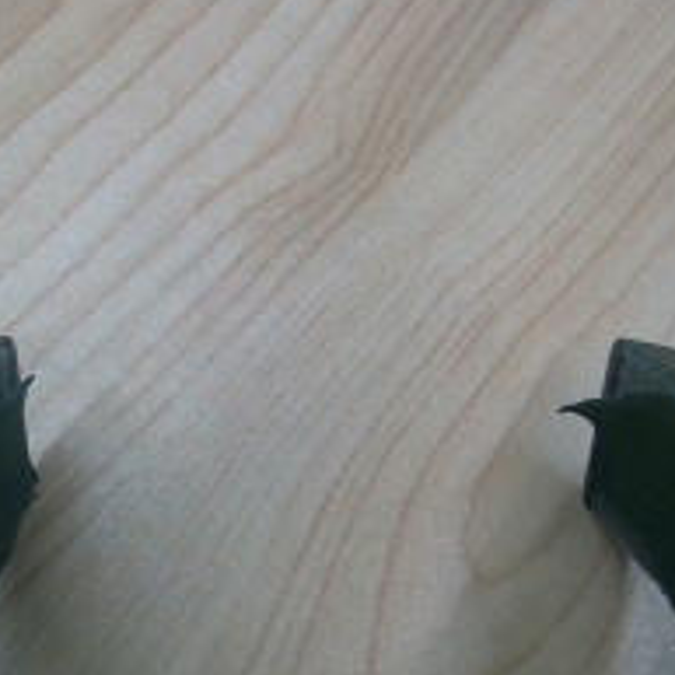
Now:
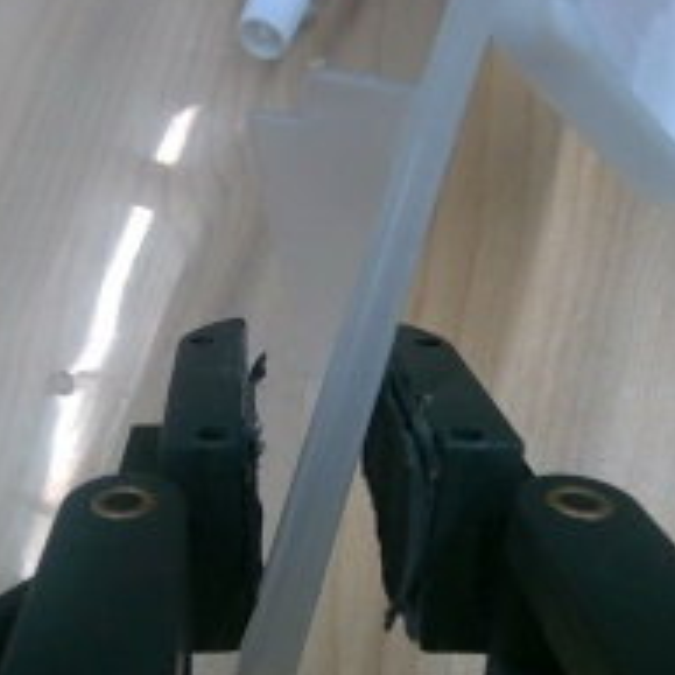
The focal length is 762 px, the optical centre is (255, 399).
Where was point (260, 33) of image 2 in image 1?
out of view
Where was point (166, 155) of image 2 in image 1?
out of view
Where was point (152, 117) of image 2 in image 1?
out of view
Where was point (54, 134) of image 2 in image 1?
out of view
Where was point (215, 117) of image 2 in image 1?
out of view
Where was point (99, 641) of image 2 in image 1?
on the gripper
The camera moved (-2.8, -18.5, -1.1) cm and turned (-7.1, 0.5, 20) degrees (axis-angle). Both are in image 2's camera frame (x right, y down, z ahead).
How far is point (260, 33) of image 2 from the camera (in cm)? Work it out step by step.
In image 1: out of view, so can't triangulate
Estimated depth: about 18.6 cm
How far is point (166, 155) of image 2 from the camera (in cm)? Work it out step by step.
In image 1: out of view, so can't triangulate
Estimated depth: about 19.5 cm
